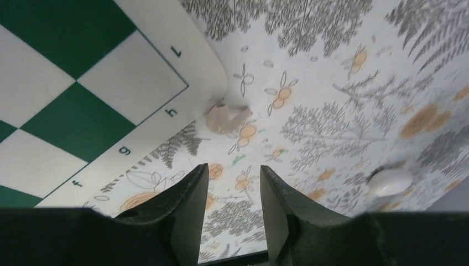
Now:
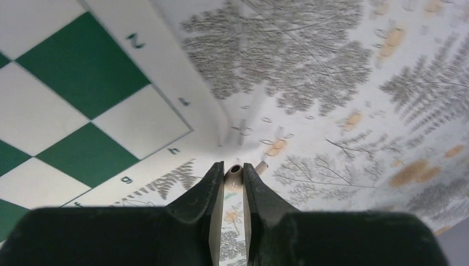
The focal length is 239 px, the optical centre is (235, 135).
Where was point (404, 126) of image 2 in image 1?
[412, 64]
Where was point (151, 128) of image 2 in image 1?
[144, 84]
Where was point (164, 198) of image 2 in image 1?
[169, 166]
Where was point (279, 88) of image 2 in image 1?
[278, 24]
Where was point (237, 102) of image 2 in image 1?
[235, 44]
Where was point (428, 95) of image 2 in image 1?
[436, 24]
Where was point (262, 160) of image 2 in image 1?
[268, 114]
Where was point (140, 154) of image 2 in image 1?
[135, 119]
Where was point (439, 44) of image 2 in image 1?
out of view
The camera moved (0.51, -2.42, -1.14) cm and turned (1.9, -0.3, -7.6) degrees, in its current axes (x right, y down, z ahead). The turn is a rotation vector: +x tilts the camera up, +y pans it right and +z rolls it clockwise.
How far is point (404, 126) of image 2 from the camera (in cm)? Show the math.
Same point in image 1: (412, 64)
Lens distortion: small
With the camera's turn undone = (412, 64) rotated by (-1.9, 0.3, 7.6) degrees = (420, 96)
Disparity in y = 96 - 126 = -30 px
Pixels from centre = 96 - 135 = -39 px
Depth = (focal length * move down - pixels from centre * move ahead) / disparity = (239 * (-2.42) - (-39) * (-1.14)) / (-30) = (-578.38 - 44.46) / (-30) = -622.84 / (-30) = 20.8 cm
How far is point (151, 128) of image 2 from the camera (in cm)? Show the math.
Same point in image 1: (144, 84)
Lens distortion: small
With the camera's turn undone = (144, 84) rotated by (-1.9, 0.3, 7.6) degrees = (153, 81)
Disparity in y = 81 - 128 = -47 px
Pixels from centre = 81 - 135 = -54 px
Depth = (focal length * move down - pixels from centre * move ahead) / disparity = (239 * (-2.42) - (-54) * (-1.14)) / (-47) = (-578.38 - 61.56) / (-47) = -639.94 / (-47) = 13.6 cm
